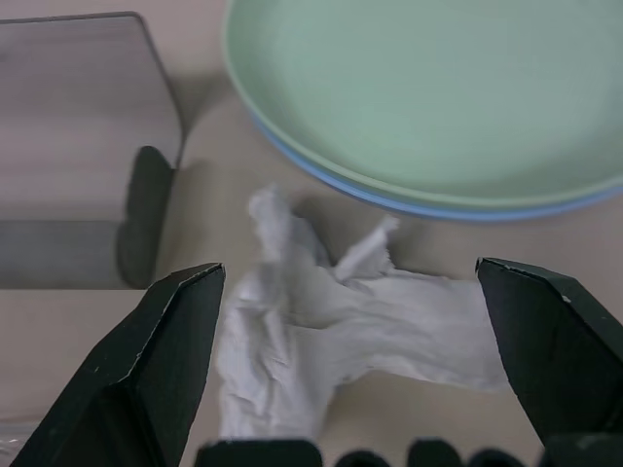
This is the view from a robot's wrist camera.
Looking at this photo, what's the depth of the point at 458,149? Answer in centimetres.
17.0

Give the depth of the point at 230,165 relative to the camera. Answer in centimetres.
18.0

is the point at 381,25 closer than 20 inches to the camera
yes

